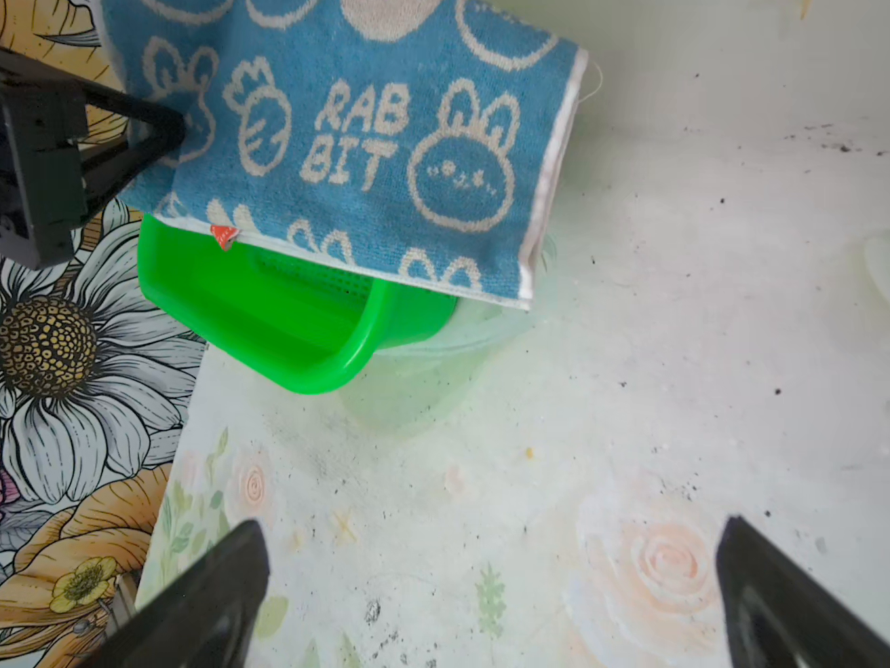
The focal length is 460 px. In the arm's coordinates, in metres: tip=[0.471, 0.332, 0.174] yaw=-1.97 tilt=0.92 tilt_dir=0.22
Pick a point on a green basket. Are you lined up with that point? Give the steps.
Green basket: pixel (283, 338)
Spot straight below the gripper: (687, 462)
Gap right in the picture ≈ -0.225 m
Gap up in the picture ≈ 0.066 m
Picture right, in the arm's axes = (cos(yaw), sin(yaw)) = (cos(-1.97), sin(-1.97)) = (-0.389, -0.921)
Picture up, in the arm's axes = (-sin(yaw), cos(yaw)) = (0.921, -0.389)
Move = gap right × picture right + gap up × picture up = -0.225 × (-0.389, -0.921) + 0.066 × (0.921, -0.389) = (0.148, 0.182) m
New position = tip + move = (0.471, 0.332) + (0.148, 0.182) = (0.619, 0.514) m
Length of the move = √(0.148² + 0.182²) = 0.235 m
Lined up (within 0.02 m)? 0.235 ≥ 0.02, so no
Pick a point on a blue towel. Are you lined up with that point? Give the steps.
Blue towel: pixel (378, 106)
Spot straight below the gripper: (687, 462)
Gap right in the picture ≈ -0.097 m
Gap up in the picture ≈ 0.157 m
Picture right, in the arm's axes = (cos(yaw), sin(yaw)) = (cos(-1.97), sin(-1.97)) = (-0.389, -0.921)
Picture up, in the arm's axes = (-sin(yaw), cos(yaw)) = (0.921, -0.389)
Move = gap right × picture right + gap up × picture up = -0.097 × (-0.389, -0.921) + 0.157 × (0.921, -0.389) = (0.182, 0.028) m
New position = tip + move = (0.471, 0.332) + (0.182, 0.028) = (0.653, 0.360) m
Length of the move = √(0.182² + 0.028²) = 0.184 m
Lined up (within 0.02 m)? 0.184 ≥ 0.02, so no
